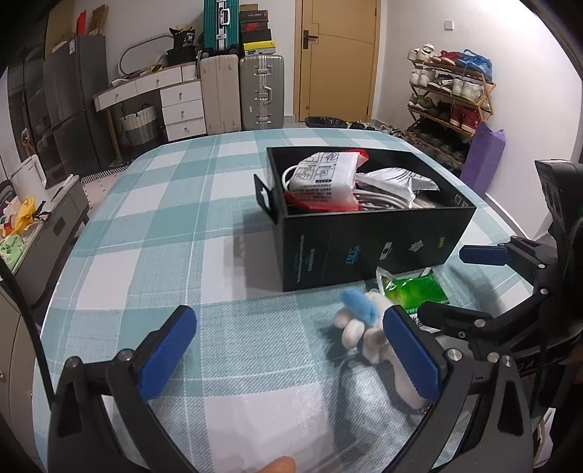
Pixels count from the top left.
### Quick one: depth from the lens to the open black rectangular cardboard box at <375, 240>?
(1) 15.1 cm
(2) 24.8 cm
(1) 15.1 cm

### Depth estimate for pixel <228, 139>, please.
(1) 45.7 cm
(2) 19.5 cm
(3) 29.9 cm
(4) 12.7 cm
(1) 45.7 cm

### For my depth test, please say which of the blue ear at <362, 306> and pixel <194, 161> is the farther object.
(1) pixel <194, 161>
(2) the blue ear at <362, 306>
(1) pixel <194, 161>

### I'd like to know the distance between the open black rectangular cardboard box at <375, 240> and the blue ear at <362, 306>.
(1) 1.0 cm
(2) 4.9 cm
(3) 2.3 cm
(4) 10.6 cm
(2) 4.9 cm

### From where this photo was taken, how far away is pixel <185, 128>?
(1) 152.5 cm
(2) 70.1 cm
(1) 152.5 cm

